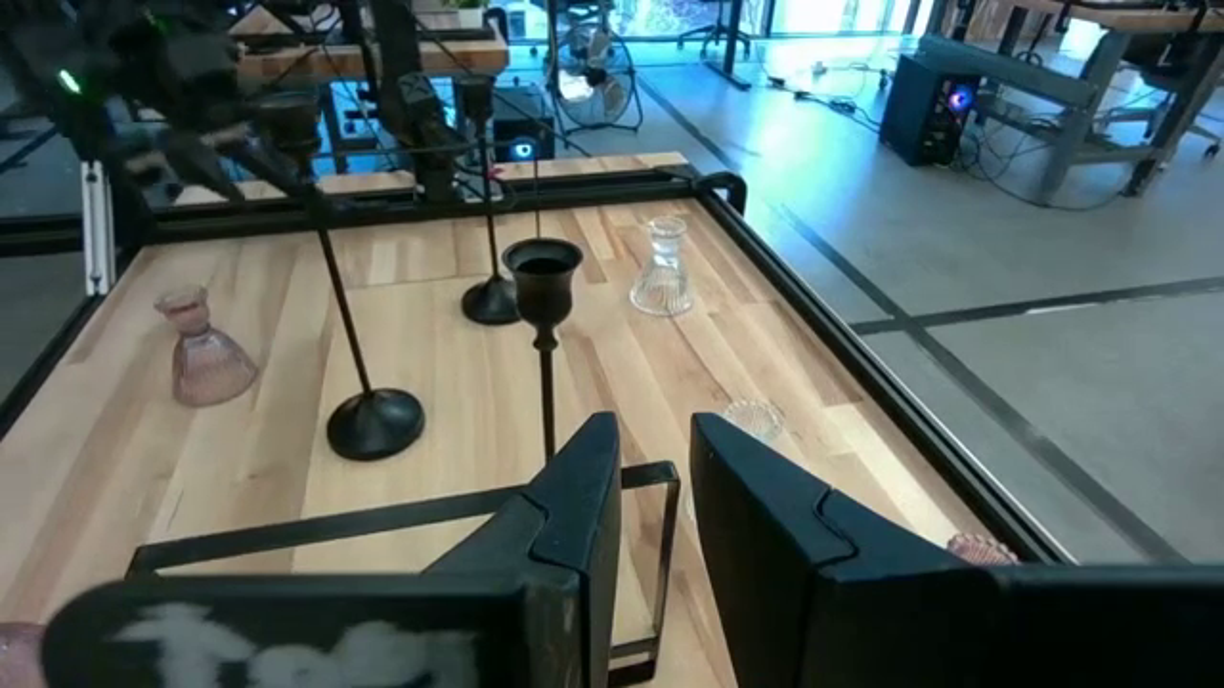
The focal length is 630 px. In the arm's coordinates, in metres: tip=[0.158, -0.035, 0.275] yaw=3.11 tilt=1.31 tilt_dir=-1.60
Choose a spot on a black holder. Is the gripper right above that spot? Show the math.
Black holder: pixel (542, 260)
Going straight down, the gripper lands: below the picture
Gap right in the picture ≈ -0.038 m
Gap up in the picture ≈ 0.159 m
Picture right, in the arm's axes = (cos(yaw), sin(yaw)) = (cos(3.11), sin(3.11)) = (-1.000, 0.032)
Picture up, in the arm's axes = (-sin(yaw), cos(yaw)) = (-0.032, -1.000)
Move = gap right × picture right + gap up × picture up = -0.038 × (-1.000, 0.032) + 0.159 × (-0.032, -1.000) = (0.033, -0.160) m
Goal = tip + move = (0.158, -0.035) + (0.033, -0.160) = (0.191, -0.195) m
Length of the move = √(0.033² + (-0.160)²) = 0.163 m
Lined up (within 0.02 m)? 0.163 ≥ 0.02, so no
